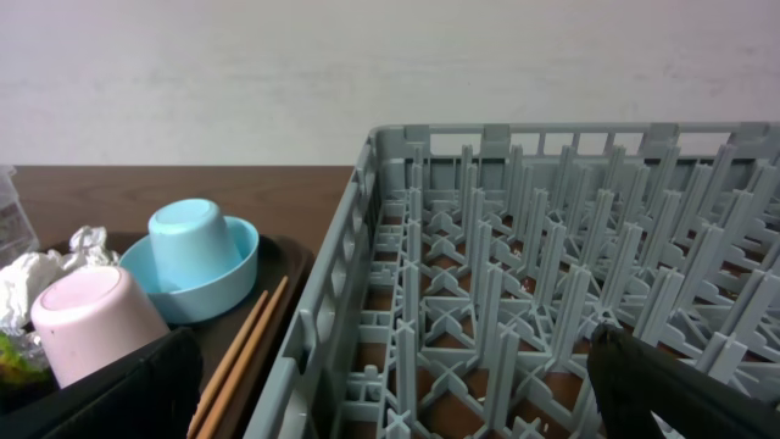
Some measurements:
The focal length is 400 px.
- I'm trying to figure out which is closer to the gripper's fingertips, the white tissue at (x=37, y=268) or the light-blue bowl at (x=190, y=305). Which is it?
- The light-blue bowl
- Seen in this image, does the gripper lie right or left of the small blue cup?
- Right
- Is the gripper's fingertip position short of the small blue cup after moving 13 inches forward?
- No
